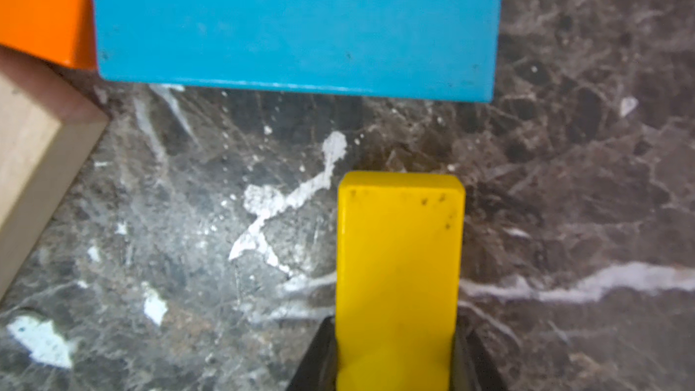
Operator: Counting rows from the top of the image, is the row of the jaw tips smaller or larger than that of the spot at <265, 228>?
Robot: larger
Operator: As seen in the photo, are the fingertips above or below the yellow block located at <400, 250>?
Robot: below
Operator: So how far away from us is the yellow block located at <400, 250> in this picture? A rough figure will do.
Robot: 3 in
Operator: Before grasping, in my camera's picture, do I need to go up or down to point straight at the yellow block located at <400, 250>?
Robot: up
